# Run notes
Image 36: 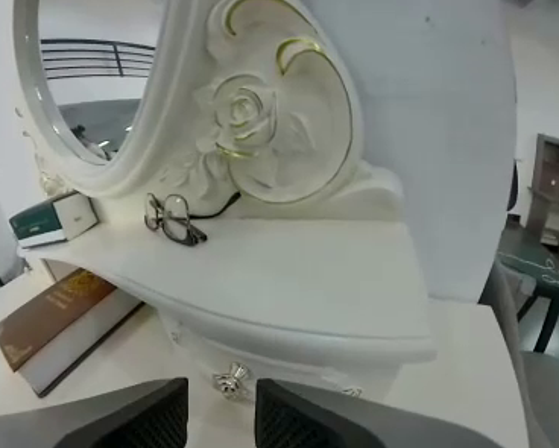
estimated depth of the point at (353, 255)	15 cm.
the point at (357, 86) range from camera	20 cm.
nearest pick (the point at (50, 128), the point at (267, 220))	The point at (267, 220).
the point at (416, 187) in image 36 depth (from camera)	21 cm.
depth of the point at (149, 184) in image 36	27 cm.
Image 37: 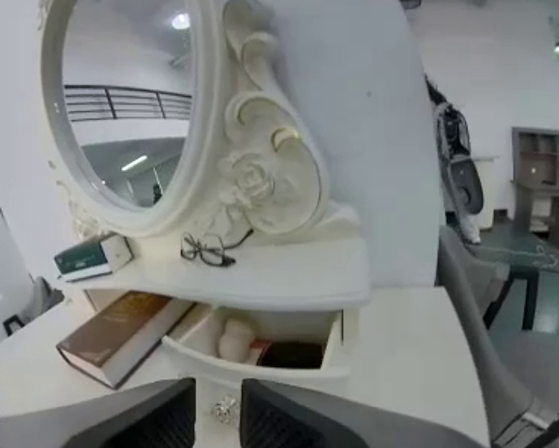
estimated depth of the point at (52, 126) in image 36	32 cm.
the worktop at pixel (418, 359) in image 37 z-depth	22 cm.
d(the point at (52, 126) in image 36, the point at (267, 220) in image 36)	49 cm.
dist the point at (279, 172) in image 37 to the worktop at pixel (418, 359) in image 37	27 cm.
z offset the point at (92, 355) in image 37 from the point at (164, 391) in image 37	13 cm.
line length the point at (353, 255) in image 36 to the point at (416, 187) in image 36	12 cm.
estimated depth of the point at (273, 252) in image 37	32 cm.
